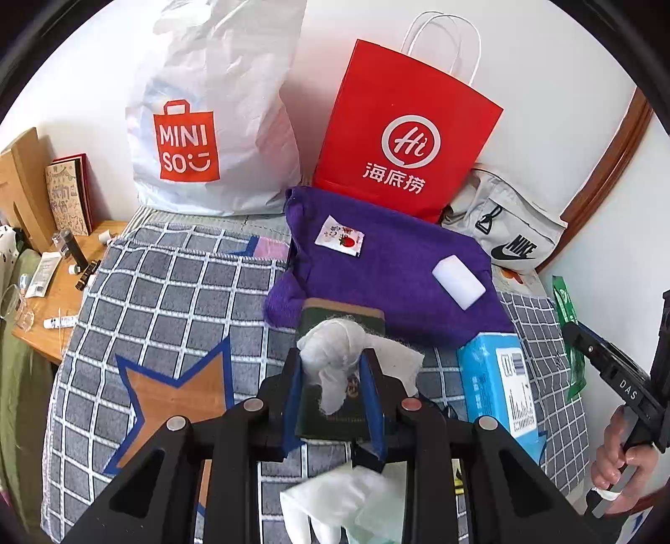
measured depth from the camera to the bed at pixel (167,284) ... 25.7 centimetres
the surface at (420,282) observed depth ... 36.6 centimetres
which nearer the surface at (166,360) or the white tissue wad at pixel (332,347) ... The white tissue wad at pixel (332,347)
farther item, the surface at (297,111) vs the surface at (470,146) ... The surface at (297,111)
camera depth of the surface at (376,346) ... 13.8 centimetres
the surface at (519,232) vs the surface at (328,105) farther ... The surface at (519,232)
